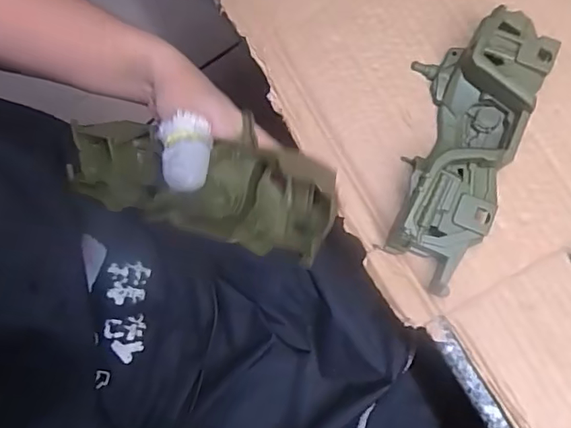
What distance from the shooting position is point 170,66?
0.33m

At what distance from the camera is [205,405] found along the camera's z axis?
43.3cm

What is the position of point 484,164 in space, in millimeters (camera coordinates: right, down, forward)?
(125, -31, 323)

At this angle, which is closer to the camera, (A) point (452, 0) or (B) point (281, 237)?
(B) point (281, 237)

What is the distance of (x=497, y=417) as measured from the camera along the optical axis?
32.6cm

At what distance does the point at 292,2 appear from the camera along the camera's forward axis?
0.37 meters

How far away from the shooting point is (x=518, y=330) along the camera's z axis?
32.7 cm

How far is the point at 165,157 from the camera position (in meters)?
0.28

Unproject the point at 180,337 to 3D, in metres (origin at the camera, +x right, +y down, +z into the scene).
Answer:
(-0.088, 0.103, 0.431)

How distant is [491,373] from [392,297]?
0.253ft

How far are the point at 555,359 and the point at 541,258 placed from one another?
0.06 m

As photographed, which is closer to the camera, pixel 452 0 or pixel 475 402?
pixel 475 402

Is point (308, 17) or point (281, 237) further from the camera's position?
point (308, 17)

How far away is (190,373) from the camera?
0.43 metres

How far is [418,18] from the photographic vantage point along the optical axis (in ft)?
1.19

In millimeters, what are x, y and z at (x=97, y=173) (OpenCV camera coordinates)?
(-128, -28, 349)

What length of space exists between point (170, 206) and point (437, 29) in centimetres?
22.1

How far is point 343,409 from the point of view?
448mm

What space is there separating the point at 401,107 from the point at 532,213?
0.368 feet

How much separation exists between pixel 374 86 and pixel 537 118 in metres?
0.11

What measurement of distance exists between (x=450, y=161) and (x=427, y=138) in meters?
0.04
